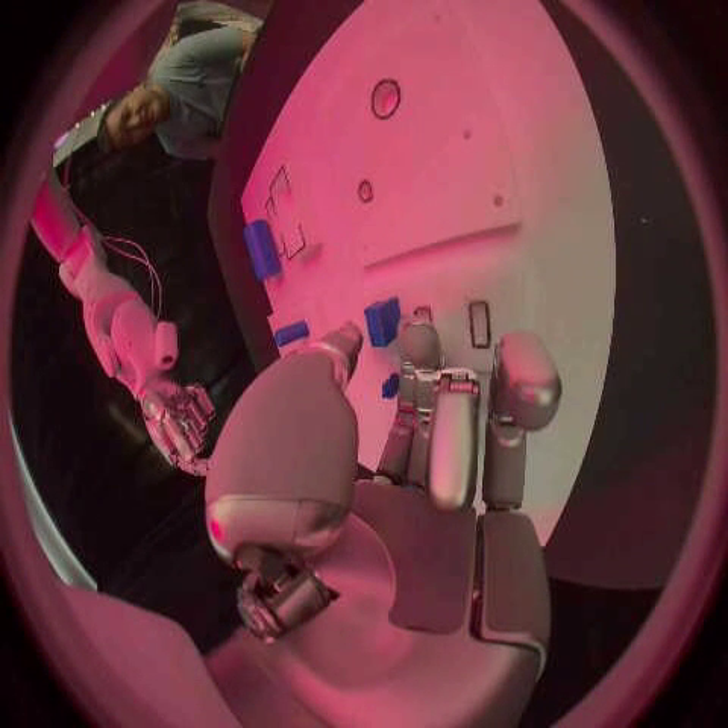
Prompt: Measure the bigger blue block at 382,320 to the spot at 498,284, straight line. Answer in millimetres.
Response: 70

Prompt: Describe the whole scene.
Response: A jointed robot hand reaches over a pale table with a few blue pieces and dark-outlined shapes on it. A second robot arm hangs to the left, and a person in a light greyish shirt is in the upper left. Pinkish light tints much of the view, which is framed by a round, dark-edged lens.

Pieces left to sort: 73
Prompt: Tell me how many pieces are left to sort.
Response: 73 pieces

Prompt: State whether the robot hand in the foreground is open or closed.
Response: The hand is open, with its fingers spread and nothing held between them.

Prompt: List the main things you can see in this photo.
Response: A robot hand in the foreground, a second robot arm and hand, a pale table, several blue pieces, dark outlines on the table and a person are in view.

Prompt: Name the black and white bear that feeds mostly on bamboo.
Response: The giant panda

